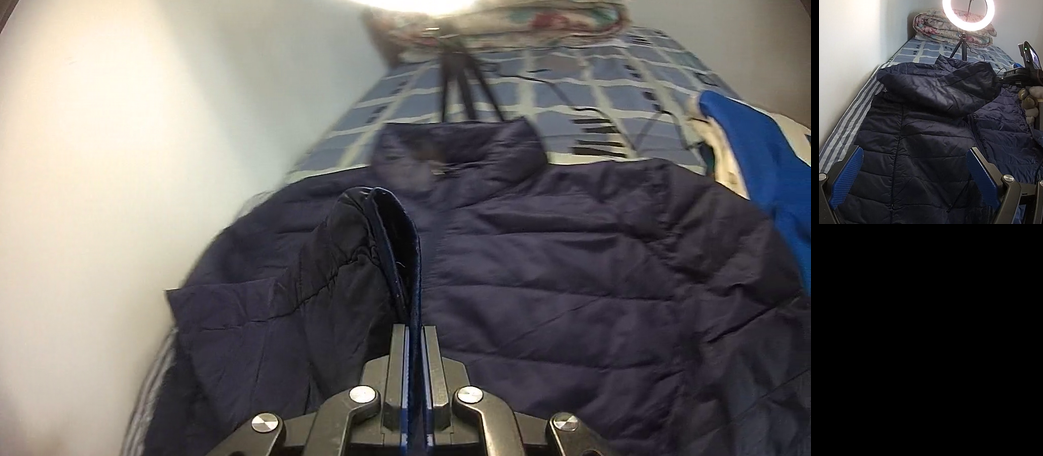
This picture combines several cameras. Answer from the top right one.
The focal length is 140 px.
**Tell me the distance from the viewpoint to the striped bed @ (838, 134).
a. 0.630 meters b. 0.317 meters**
b. 0.317 meters

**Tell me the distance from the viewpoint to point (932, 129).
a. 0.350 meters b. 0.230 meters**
a. 0.350 meters

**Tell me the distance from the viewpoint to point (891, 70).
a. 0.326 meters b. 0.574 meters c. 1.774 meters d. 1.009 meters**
b. 0.574 meters

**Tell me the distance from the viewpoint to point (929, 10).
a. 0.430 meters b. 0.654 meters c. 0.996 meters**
c. 0.996 meters

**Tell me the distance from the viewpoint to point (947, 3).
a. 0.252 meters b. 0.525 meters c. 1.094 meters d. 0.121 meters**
b. 0.525 meters

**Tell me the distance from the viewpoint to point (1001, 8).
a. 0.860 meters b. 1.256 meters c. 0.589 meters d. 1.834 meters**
b. 1.256 meters

